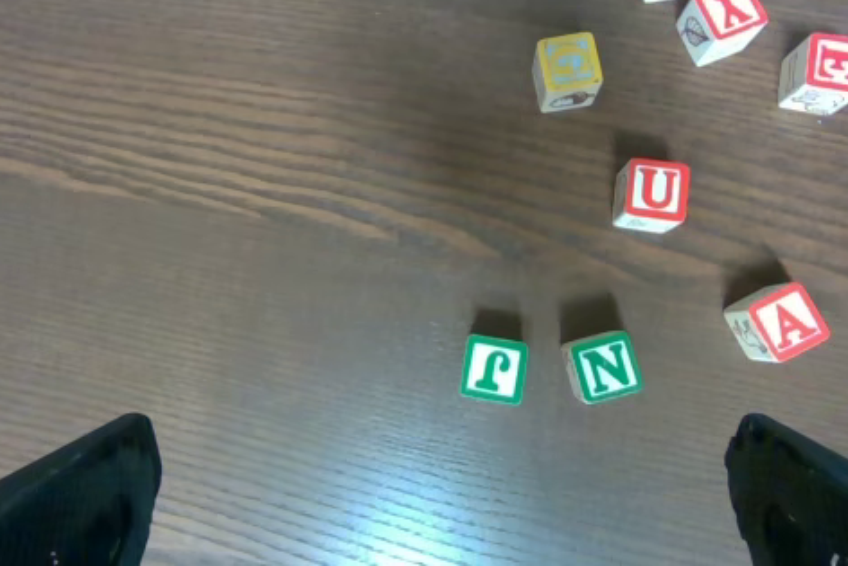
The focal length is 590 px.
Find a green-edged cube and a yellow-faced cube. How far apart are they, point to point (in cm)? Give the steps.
Green-edged cube: pixel (494, 369), depth ≈ 28.7 cm
Yellow-faced cube: pixel (566, 63), depth ≈ 31.1 cm
Difference in the image plane ≈ 16.3 cm
Depth difference = 31.1 - 28.7 = 2.4 cm
Distance = √(difference in the image plane² + depth difference²) = √(16.3² + 2.4²) = 16.5 cm
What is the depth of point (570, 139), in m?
0.335
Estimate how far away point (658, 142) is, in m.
0.331
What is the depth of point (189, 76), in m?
0.357
